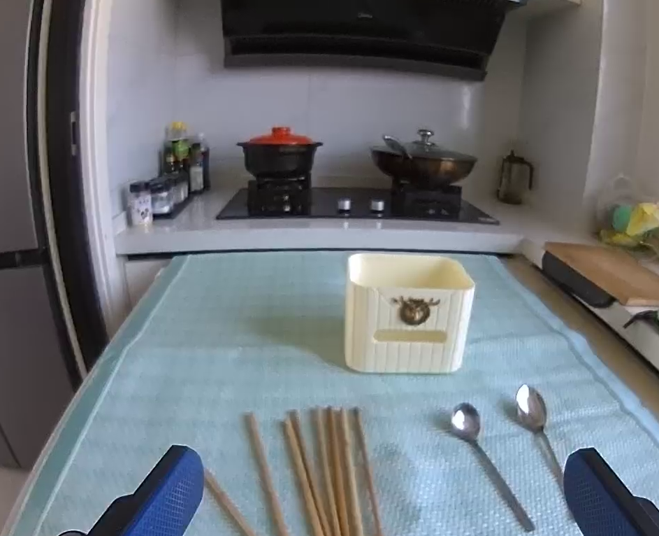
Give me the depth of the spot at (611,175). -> 1057 mm
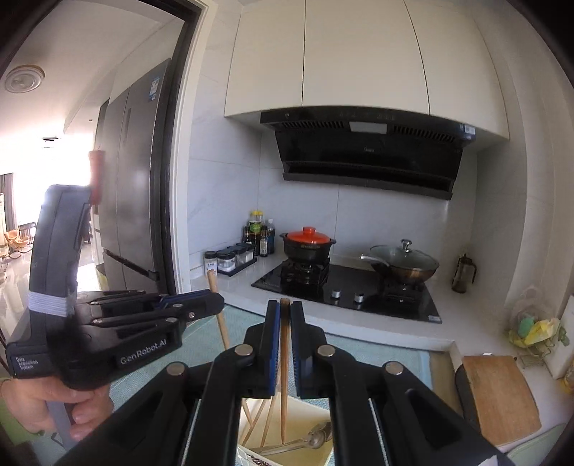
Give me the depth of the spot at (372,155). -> 874 mm
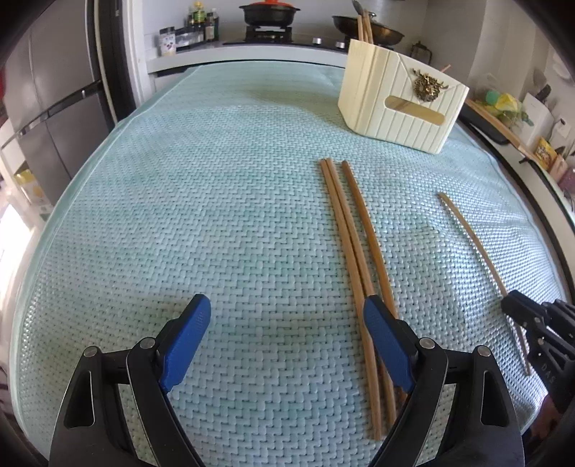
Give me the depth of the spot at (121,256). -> 133 mm
